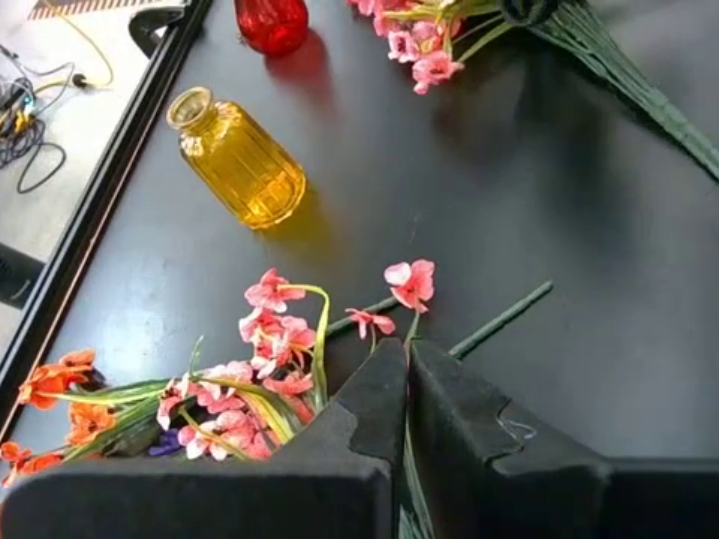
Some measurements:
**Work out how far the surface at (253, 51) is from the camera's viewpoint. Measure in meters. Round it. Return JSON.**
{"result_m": 0.51}

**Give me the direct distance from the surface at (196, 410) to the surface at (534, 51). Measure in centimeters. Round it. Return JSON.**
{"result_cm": 35}

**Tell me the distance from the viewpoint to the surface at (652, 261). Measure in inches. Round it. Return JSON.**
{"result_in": 11}

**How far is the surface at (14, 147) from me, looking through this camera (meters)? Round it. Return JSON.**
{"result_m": 2.37}

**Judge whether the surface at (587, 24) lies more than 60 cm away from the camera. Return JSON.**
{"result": false}

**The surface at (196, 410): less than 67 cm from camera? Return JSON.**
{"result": true}

